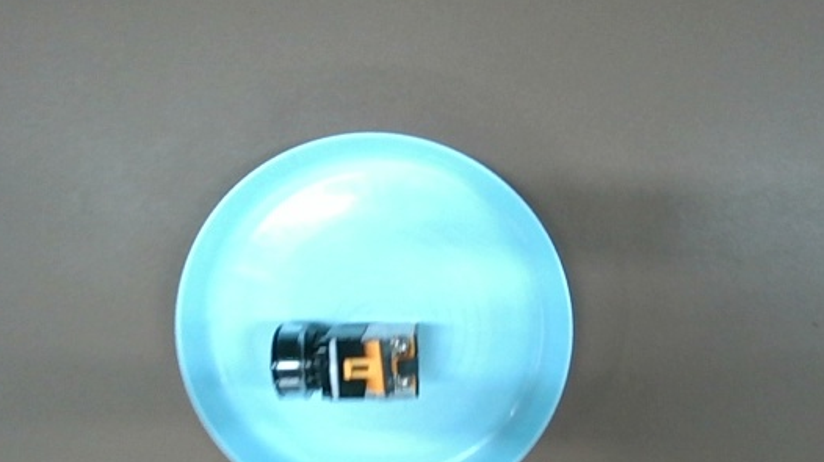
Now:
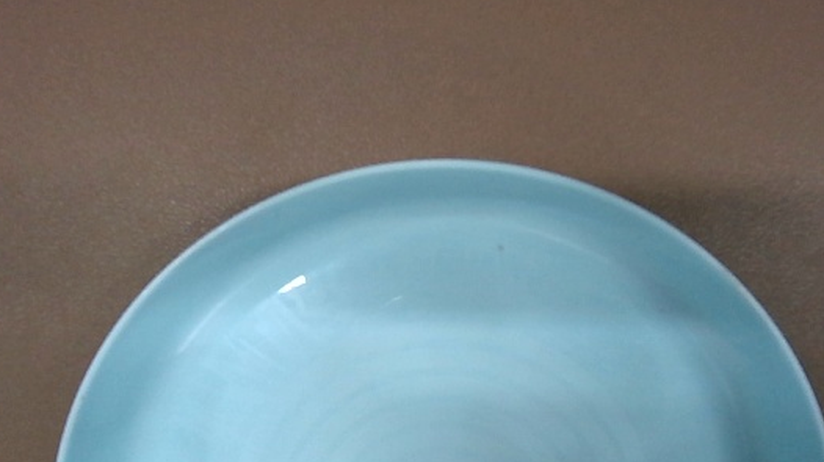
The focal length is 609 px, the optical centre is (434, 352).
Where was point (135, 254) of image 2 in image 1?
[212, 180]
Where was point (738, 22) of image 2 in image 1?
[527, 63]
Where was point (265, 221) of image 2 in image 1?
[284, 163]
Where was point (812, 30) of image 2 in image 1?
[565, 68]
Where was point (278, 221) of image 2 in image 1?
[290, 163]
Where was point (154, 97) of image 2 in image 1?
[223, 96]
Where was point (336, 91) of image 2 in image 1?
[319, 95]
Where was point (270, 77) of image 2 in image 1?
[284, 87]
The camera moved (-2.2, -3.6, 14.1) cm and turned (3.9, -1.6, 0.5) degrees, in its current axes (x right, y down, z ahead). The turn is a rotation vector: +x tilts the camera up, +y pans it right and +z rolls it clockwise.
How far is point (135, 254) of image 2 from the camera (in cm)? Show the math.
Match in image 1: (212, 180)
Lens distortion: small
With the camera's turn undone = (212, 180) rotated by (-3.9, 1.6, -0.5) degrees = (233, 227)
Disparity in x = 233 - 135 = 98 px
Pixels from centre = 233 - 434 = -201 px
Depth = (focal length × move right - pixels from centre × move ahead) / disparity = (609 × (-2.2) - (-201) × 14.1) / 98 = (-1339.8 - (-2834.1)) / 98 = 1494.3 / 98 = 15.2 cm
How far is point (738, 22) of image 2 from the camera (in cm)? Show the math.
Match in image 1: (527, 63)
Lens distortion: small
With the camera's turn undone = (527, 63) rotated by (-3.9, 1.6, -0.5) degrees = (539, 110)
Disparity in x = 539 - 738 = -199 px
Pixels from centre = 539 - 434 = 105 px
Depth = (focal length × move right - pixels from centre × move ahead) / disparity = (609 × (-2.2) - 105 × 14.1) / (-199) = (-1339.8 - 1480.5) / (-199) = -2820.3 / (-199) = 14.2 cm
